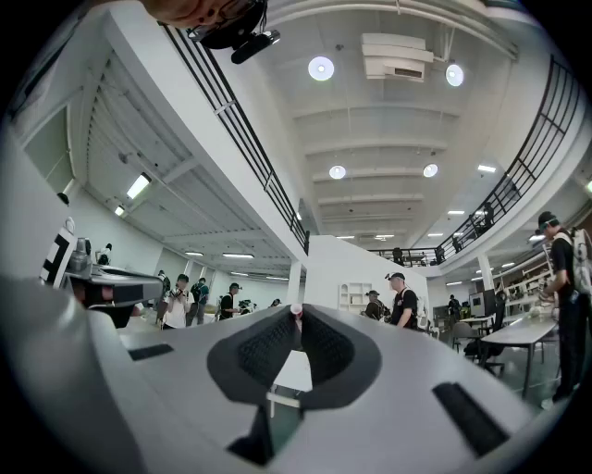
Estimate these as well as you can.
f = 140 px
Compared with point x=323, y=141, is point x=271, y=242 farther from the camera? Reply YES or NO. NO
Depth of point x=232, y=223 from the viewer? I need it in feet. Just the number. 10
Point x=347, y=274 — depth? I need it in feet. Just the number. 15
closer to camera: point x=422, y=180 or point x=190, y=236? point x=190, y=236
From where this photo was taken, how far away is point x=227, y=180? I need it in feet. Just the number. 5
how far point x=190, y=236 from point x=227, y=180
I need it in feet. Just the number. 13
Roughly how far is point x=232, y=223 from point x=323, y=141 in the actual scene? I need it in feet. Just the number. 15
